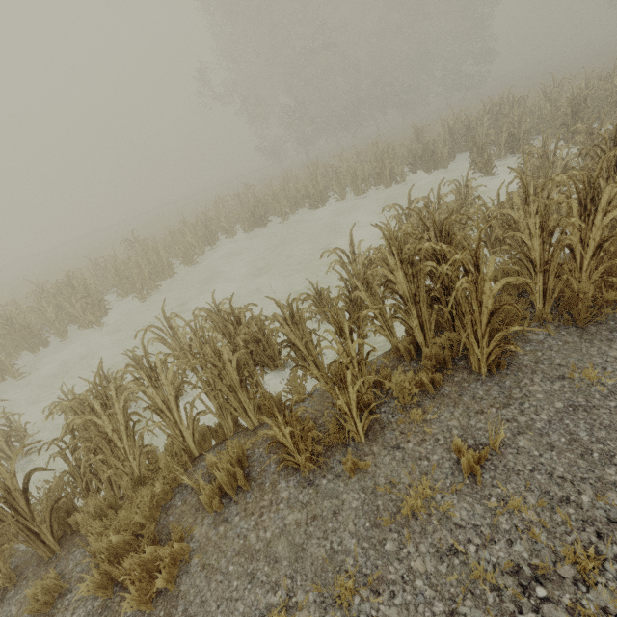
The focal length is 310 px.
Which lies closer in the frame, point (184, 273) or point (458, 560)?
point (458, 560)

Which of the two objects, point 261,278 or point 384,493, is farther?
point 261,278

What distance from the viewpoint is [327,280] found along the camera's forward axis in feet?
30.8

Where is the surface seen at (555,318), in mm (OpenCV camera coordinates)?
(3353, 137, 4184)

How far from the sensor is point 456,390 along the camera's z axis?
3.73 metres

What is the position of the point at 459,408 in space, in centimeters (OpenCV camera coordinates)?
(172, 114, 352)

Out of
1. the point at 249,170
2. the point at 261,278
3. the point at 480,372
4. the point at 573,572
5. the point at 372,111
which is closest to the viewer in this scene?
the point at 573,572

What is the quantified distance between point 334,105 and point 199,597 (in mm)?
34917

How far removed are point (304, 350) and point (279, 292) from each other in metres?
4.93

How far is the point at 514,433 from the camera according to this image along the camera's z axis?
3.10m

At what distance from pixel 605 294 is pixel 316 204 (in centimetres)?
1310

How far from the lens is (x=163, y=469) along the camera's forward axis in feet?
12.2

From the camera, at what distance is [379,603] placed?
236 cm

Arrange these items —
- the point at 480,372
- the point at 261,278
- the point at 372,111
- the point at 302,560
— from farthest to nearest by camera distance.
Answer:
1. the point at 372,111
2. the point at 261,278
3. the point at 480,372
4. the point at 302,560

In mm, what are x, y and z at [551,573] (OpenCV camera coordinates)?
(1731, 1881, 2193)

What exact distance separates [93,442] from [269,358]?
2.79m

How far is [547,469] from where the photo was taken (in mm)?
2742

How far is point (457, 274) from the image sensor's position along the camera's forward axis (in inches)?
132

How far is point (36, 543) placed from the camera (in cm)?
353

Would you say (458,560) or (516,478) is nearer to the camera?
(458,560)

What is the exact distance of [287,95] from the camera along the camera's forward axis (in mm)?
29531
